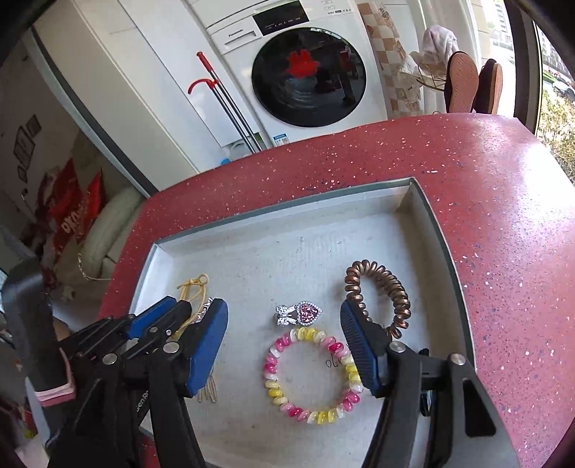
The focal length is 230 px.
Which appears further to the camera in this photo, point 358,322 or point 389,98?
point 389,98

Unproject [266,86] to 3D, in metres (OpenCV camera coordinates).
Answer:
(-0.087, -0.651, 0.830)

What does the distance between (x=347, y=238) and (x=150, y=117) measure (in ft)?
2.812

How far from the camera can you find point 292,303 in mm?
166

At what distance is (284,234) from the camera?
8.23 inches

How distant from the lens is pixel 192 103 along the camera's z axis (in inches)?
35.25

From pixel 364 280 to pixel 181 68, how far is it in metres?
1.123

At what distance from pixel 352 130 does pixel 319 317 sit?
25.7cm

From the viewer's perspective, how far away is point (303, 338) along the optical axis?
0.141 m

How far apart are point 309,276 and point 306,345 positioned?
5.4cm

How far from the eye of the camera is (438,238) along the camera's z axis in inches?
4.85

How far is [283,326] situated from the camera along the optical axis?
0.157m

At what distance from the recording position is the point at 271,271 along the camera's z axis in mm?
191

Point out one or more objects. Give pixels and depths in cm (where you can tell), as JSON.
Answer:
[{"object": "pink-and-yellow spiral bracelet", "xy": [315, 377]}, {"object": "pink heart-and-bow brooch", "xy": [300, 314], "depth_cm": 15.0}, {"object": "brown spiral hair tie", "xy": [377, 293]}, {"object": "red speckled counter", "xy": [490, 216]}]

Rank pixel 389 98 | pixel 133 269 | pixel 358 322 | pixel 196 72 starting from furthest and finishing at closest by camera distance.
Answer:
pixel 389 98 → pixel 196 72 → pixel 133 269 → pixel 358 322

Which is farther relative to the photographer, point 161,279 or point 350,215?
point 161,279

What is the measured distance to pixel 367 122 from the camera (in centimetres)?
95.1

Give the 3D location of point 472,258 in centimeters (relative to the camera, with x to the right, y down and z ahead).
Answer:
(14.6, 1.6, 13.1)
